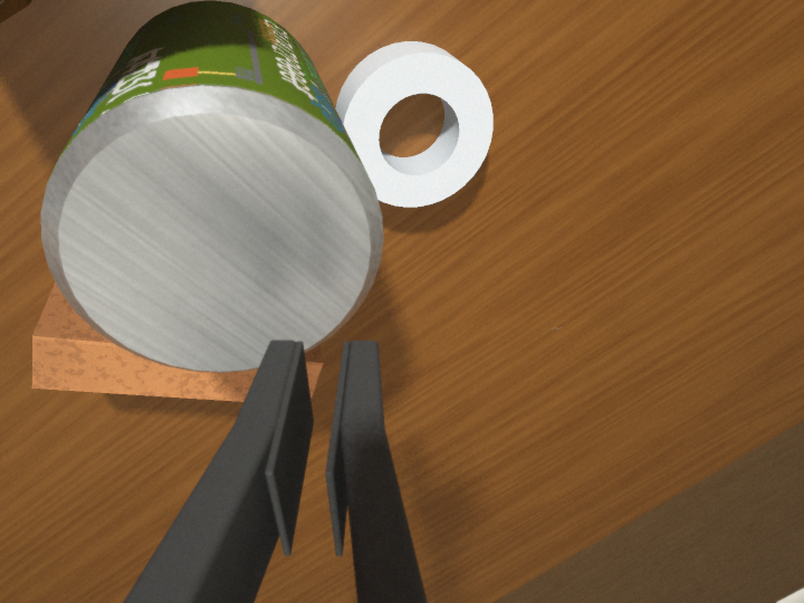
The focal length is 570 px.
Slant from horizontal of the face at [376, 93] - 0 deg
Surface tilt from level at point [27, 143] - 0 deg
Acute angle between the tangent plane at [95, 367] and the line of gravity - 90 deg
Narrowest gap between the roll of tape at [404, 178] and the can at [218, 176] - 4 millimeters
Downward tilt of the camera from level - 52 deg
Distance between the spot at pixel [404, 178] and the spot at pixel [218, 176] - 120 millimeters
